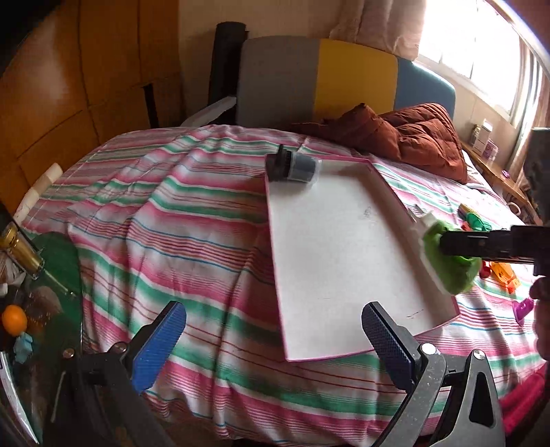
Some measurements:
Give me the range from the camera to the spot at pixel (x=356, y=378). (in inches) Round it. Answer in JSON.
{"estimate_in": 6}
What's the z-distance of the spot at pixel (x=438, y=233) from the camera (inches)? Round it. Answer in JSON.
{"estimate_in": 6}
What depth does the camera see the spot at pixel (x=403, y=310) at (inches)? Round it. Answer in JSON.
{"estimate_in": 7}
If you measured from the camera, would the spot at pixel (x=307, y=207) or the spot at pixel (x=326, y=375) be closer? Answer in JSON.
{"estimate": "spot at pixel (x=326, y=375)"}
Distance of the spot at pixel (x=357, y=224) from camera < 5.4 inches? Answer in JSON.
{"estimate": false}
